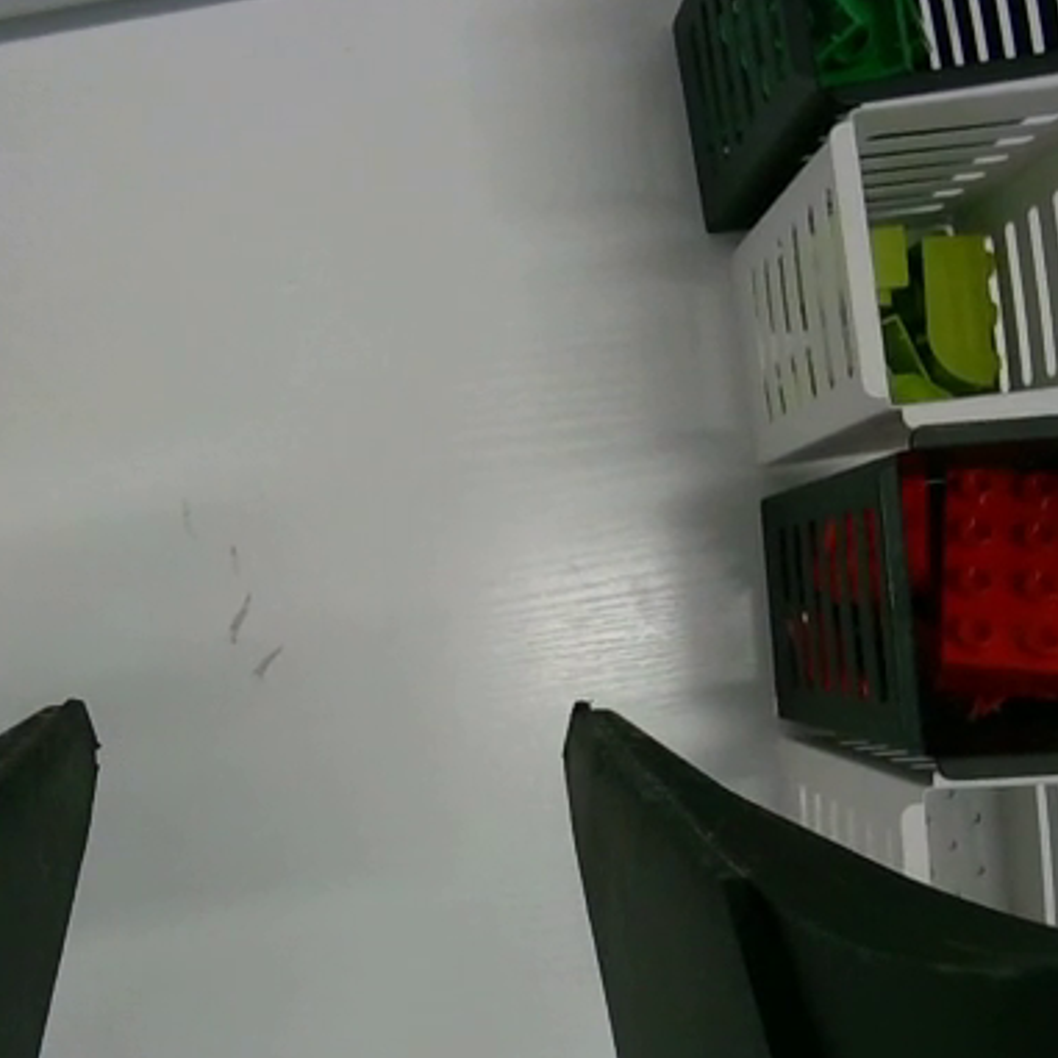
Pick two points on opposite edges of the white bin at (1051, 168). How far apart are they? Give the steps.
Real size ≈ 8.1 cm
Opposite edges: (939, 99), (978, 416)
Apparent size = √((978 - 939)² + (416 - 99)²) = 319 px
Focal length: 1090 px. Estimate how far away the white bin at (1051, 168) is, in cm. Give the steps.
Distance = focal length × real size / apparent size = 1090 × 8.1 / 319 = 27.7 cm
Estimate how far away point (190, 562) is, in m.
0.374
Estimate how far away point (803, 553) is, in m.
0.326
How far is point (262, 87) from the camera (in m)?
0.377
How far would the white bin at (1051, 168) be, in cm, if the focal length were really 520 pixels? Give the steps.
Distance = focal length × real size / apparent size = 520 × 8.1 / 319 = 13.2 cm
